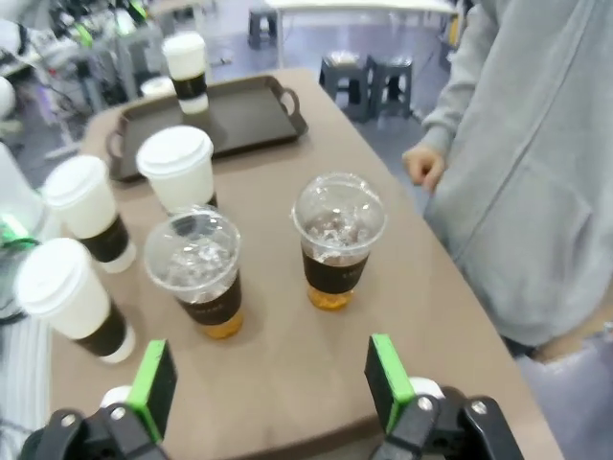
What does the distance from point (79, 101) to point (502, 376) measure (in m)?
3.158

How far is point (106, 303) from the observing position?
12.72 inches

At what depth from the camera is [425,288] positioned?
443 mm

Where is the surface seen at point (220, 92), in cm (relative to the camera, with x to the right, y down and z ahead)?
(-20.8, -35.1, 77.1)

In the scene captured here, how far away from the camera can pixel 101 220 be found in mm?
381

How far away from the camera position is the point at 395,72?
2075 millimetres

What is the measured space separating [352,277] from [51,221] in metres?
0.775

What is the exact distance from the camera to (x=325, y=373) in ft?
1.226

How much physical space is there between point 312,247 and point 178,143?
20.0 cm

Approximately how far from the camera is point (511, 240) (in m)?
0.394

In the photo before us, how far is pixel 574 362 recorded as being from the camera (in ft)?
3.975

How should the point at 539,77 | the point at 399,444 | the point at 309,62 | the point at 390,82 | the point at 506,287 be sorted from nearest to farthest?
the point at 399,444 < the point at 539,77 < the point at 506,287 < the point at 390,82 < the point at 309,62

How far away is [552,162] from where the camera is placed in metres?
0.319

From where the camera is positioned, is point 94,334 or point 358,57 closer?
point 94,334

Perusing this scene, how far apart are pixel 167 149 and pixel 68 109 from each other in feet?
8.949

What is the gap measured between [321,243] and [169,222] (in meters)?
0.140

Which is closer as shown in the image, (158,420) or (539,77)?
(158,420)

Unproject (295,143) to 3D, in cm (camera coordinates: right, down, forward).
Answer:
(-2.2, -18.1, 64.8)

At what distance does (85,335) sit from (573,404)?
5.718 ft

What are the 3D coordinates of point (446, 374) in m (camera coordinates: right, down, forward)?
(0.165, 0.161, 0.366)

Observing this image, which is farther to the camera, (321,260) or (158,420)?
(321,260)

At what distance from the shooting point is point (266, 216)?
52.7 cm

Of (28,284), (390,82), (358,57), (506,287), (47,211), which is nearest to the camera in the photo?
(28,284)
